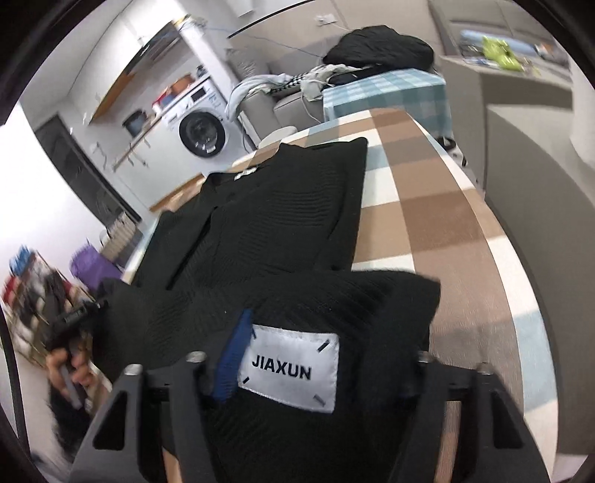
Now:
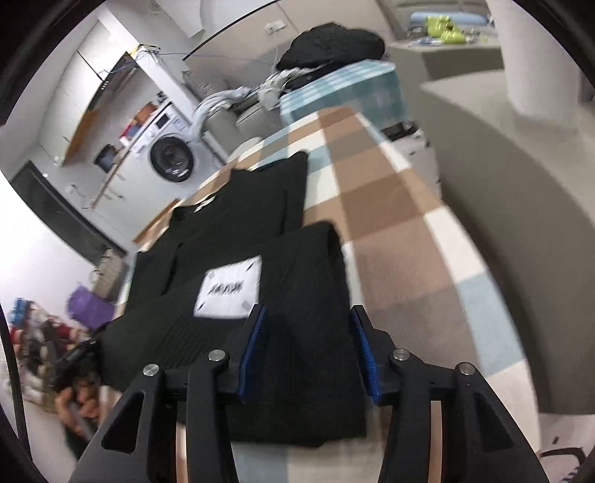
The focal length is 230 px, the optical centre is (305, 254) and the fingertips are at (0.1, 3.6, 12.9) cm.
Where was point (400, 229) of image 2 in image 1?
[462, 250]
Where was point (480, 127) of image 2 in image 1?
[542, 163]
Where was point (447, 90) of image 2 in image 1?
[516, 119]
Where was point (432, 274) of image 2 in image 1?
[490, 304]
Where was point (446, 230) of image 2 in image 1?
[506, 260]
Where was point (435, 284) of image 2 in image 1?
[492, 315]
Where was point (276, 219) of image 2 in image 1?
[331, 202]
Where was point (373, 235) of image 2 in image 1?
[434, 251]
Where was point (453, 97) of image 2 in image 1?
[522, 127]
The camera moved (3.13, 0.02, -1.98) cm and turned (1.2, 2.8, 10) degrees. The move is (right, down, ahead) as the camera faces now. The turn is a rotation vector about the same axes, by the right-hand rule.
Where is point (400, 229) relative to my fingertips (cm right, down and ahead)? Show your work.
Match in image 1: (462, 250)
Lens distortion: too large to triangulate
Estimated depth ≈ 15.8 cm
Right of the camera ≈ 6.9 cm
Down from the camera ≈ -1.9 cm
Offset = (right, down, depth) - fingertips = (6.9, -1.9, 15.8) - (0.1, 3.6, 12.9) = (6.8, -5.5, 2.9) cm
Would closing now pinch that exact spot? no
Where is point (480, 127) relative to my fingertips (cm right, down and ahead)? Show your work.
Match in image 1: (542, 163)
Lens distortion: too large to triangulate
Estimated depth ≈ 12.6 cm
Right of the camera ≈ 14.5 cm
Down from the camera ≈ -10.5 cm
Offset = (right, down, depth) - fingertips = (14.5, -10.5, 12.6) - (0.1, 3.6, 12.9) = (14.4, -14.1, -0.3) cm
Would closing now pinch that exact spot? no
